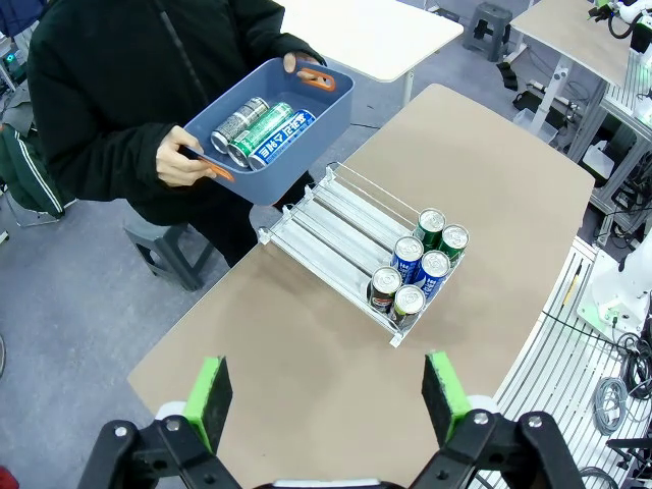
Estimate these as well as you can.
- What's the length of the vector from the table seen at (307, 337) to the blue tub seen at (336, 92), in centimetres? Roughly is fine. Leave out the unit.
= 48
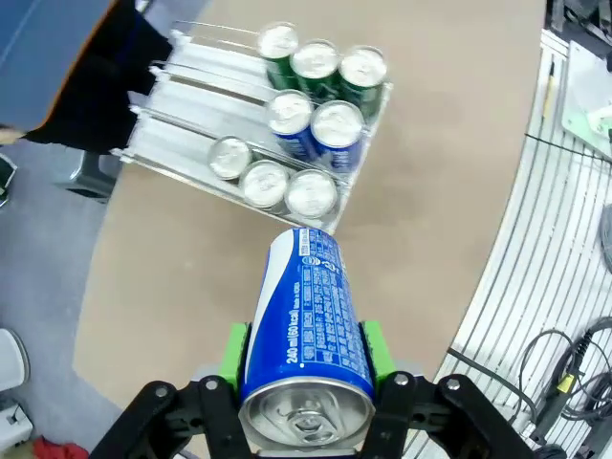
- What's the length of the vector from the blue can seen at (308, 330) to the surface at (78, 229), in centimetres? Roughly is fine. Leave out the unit.
= 187
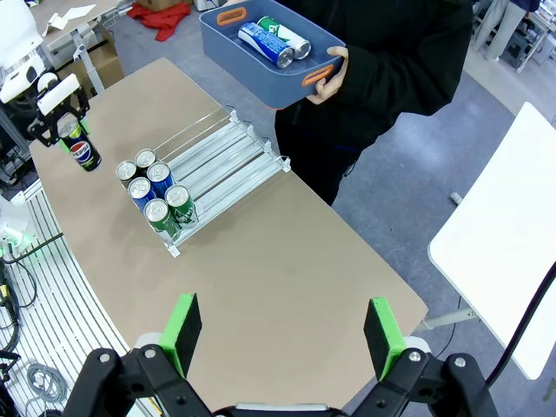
- What's the length of the vector from the surface at (531, 122) to the dispenser seen at (228, 149), in centimetres? Roughly is fine. Leave out the unit.
= 134
